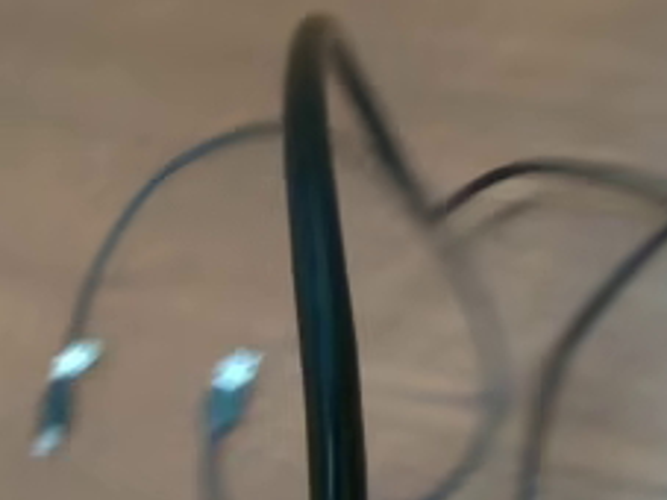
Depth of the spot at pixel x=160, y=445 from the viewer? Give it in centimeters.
41.1 cm.
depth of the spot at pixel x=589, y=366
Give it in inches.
14.0 in.
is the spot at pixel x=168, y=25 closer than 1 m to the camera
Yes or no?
Yes.
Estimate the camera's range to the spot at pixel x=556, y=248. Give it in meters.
0.375 m.
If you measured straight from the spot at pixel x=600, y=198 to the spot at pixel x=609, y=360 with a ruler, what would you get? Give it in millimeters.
65 mm.
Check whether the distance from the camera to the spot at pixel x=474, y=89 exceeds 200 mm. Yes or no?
Yes.
